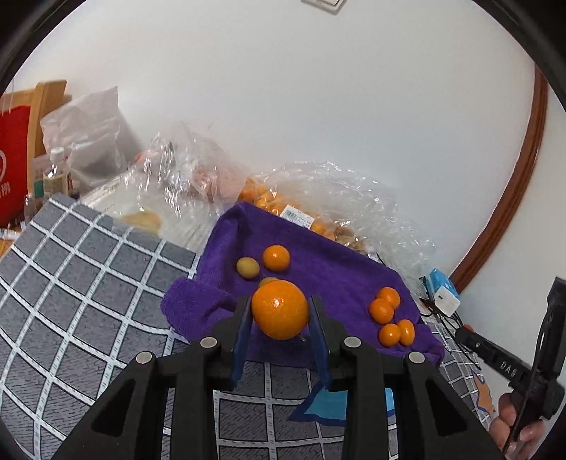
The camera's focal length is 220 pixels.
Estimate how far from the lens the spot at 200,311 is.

13.7 cm

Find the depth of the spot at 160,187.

25.3 cm

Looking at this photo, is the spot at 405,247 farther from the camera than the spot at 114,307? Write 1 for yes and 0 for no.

1

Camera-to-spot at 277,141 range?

41.9 cm

